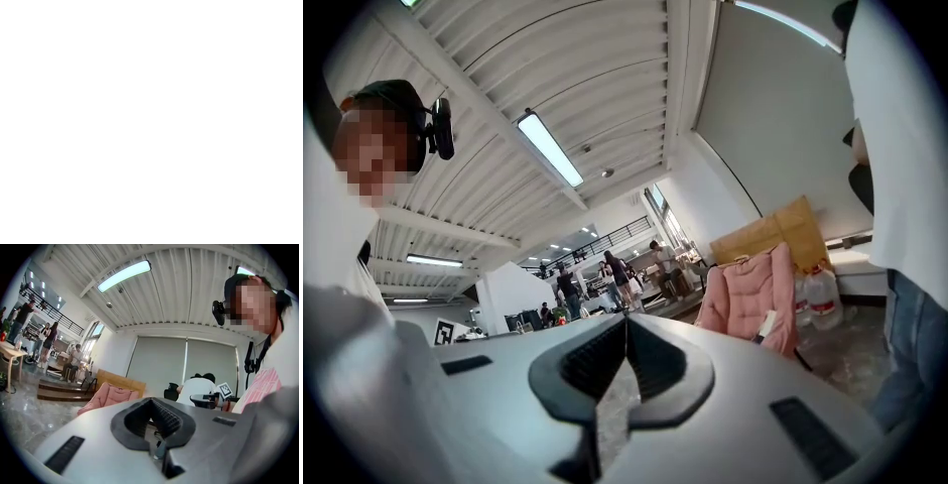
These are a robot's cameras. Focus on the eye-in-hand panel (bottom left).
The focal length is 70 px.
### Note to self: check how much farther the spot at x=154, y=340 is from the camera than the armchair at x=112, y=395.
About 1.29 metres.

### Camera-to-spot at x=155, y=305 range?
About 1.50 metres.

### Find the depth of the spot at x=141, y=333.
About 2.35 metres.

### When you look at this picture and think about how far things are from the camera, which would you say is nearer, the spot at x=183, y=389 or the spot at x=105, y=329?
The spot at x=183, y=389.

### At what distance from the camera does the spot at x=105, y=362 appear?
About 2.40 metres.

